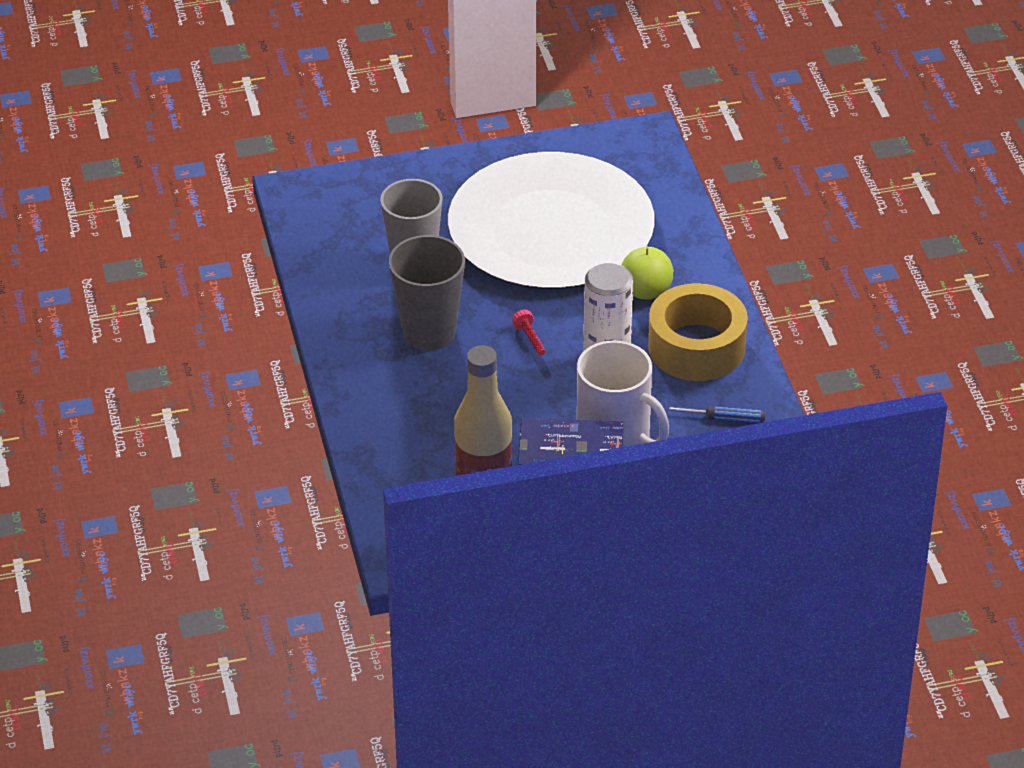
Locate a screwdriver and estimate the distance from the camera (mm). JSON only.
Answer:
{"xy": [728, 414], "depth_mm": 3394}

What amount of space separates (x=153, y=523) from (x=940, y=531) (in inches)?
43.26

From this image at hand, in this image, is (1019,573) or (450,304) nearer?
(450,304)

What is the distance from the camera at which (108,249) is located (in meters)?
4.723

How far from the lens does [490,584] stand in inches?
116.09

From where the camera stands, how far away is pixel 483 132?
16.150ft

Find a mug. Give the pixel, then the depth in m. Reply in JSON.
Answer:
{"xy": [619, 390], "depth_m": 3.283}

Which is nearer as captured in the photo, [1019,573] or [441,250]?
[441,250]

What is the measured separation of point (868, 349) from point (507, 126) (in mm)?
749

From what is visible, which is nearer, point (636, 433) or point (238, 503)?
point (636, 433)

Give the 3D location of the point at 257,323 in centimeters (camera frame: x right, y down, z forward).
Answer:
(-38.1, -9.0, 460.1)

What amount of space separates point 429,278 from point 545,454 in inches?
13.57

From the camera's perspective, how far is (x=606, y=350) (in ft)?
10.972

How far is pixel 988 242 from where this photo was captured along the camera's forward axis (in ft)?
15.501

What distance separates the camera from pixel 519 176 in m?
3.689

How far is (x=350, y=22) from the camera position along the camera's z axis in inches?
202.06

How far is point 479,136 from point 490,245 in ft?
4.364

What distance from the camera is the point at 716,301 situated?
3.482 meters

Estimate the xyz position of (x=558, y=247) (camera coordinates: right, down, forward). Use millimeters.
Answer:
(55, -160, 3608)
